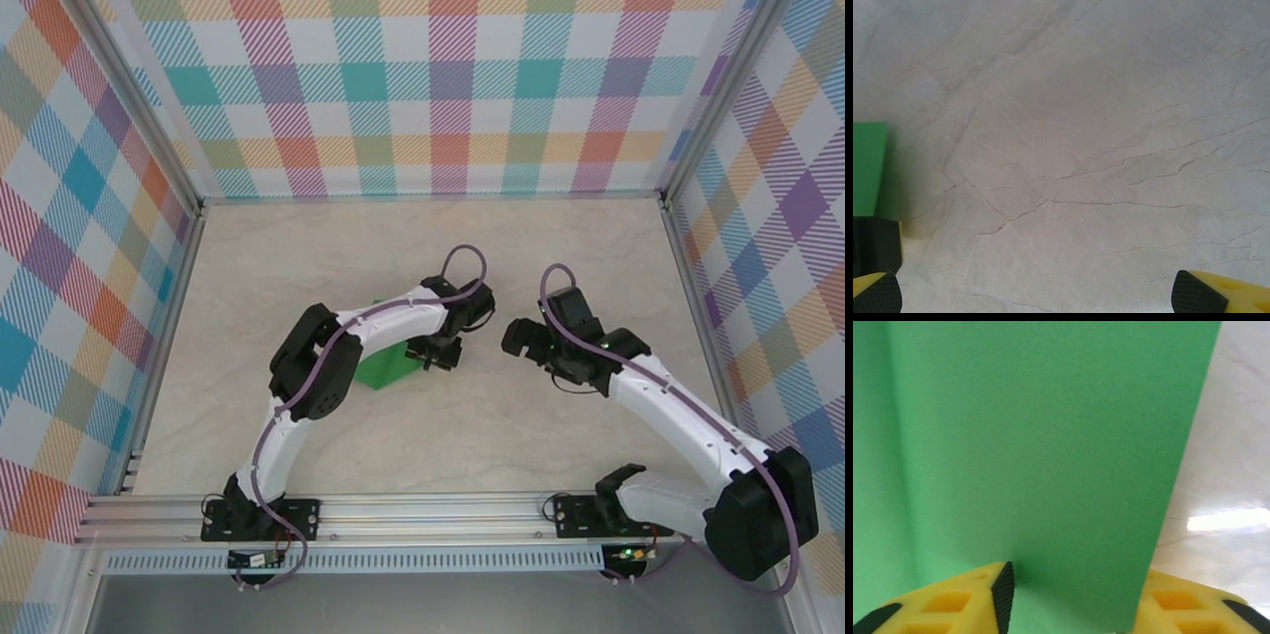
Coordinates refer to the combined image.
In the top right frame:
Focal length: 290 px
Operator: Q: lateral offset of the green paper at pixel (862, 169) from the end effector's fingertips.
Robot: Left by 16.6 centimeters
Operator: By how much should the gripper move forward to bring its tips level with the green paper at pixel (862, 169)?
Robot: 18.4 centimeters
